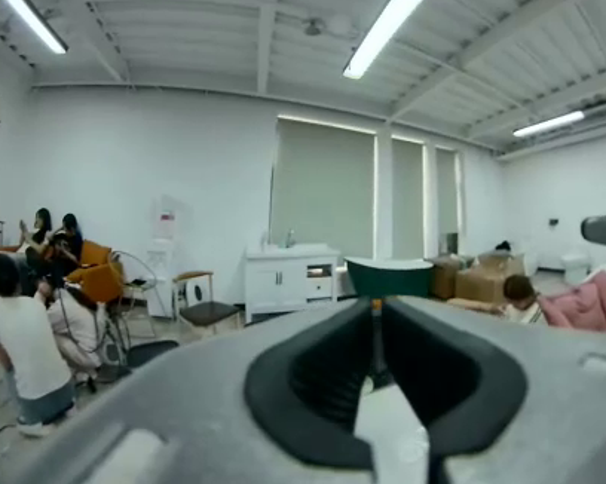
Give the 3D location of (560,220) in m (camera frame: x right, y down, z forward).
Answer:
(4.553, -0.080, 2.411)

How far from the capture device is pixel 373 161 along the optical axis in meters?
3.124

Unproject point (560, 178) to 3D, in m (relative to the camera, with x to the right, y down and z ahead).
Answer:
(4.594, -0.875, 2.274)

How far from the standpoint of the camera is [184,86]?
7.664ft

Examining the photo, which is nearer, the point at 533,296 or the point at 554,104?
the point at 533,296

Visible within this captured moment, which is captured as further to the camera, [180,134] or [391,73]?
[180,134]

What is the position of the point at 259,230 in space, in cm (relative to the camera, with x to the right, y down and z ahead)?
(-54.3, -12.9, 288.4)

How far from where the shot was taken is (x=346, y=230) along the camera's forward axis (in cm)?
315.9

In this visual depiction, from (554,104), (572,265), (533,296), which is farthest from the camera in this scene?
(572,265)

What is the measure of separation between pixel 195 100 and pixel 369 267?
9.851 ft

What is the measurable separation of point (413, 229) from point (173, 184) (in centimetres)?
344.5

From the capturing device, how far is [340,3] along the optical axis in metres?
1.154

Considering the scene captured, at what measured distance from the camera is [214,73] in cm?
234.4

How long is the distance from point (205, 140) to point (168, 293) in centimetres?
179.5

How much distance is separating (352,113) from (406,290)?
2635mm

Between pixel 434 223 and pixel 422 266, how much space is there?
1.061m

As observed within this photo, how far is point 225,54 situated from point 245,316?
9.305 feet

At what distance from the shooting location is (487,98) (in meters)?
1.979

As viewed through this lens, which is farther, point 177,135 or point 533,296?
point 177,135

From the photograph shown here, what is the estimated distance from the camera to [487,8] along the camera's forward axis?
73.9cm

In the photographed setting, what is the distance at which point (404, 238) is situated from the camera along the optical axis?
3.317 m

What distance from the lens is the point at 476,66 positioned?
1.446 meters

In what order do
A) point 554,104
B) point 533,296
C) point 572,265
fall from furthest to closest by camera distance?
1. point 572,265
2. point 554,104
3. point 533,296
